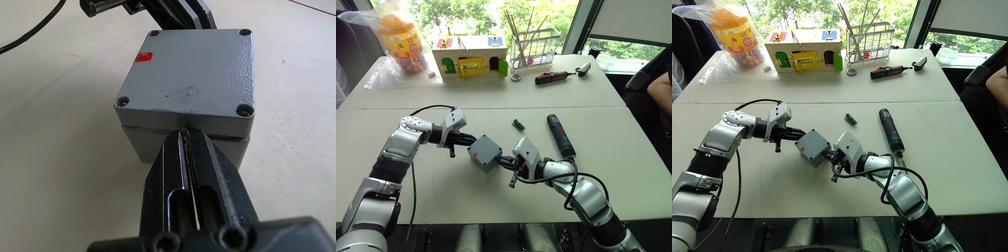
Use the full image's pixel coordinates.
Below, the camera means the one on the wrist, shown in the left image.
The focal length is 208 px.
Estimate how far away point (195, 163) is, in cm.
7.1
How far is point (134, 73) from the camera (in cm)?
11.8
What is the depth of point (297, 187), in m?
0.140
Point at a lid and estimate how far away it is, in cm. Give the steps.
Position in the image: (192, 73)
Edges: (124, 83), (253, 83)
Size in the image = 253 − 124 = 129 px
Real size ≈ 6.7 cm
Depth = focal length × real size ÷ size in the image = 208 × 6.7 ÷ 129 = 10.8 cm
